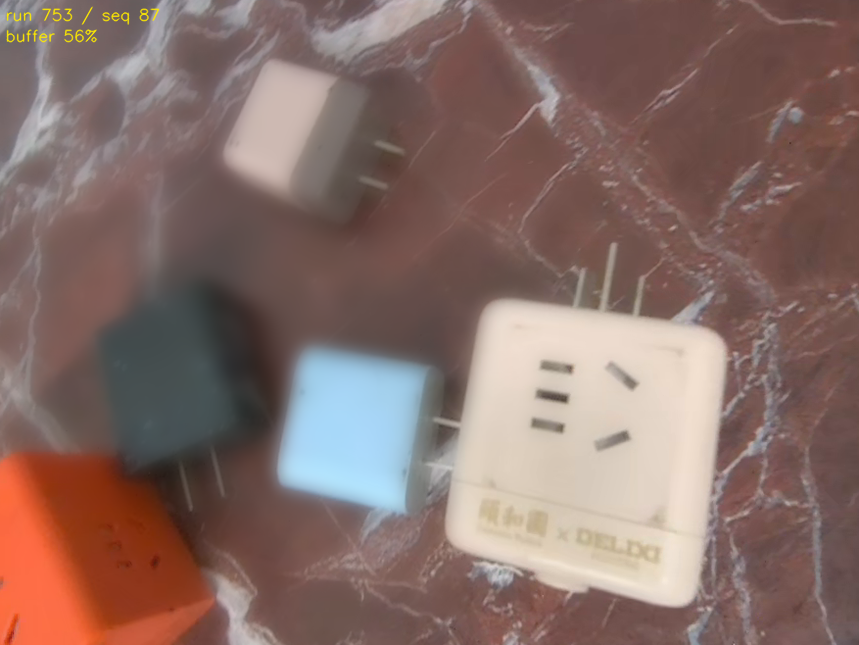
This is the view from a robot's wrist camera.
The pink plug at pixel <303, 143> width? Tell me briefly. The pink plug at pixel <303, 143>: about 51 mm.
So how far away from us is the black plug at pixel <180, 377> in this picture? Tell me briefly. It's about 218 mm away.
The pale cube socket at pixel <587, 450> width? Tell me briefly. About 56 mm across.
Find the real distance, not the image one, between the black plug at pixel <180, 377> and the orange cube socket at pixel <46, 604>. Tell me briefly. It comes to 71 mm.
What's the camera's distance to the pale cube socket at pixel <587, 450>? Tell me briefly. About 149 mm.
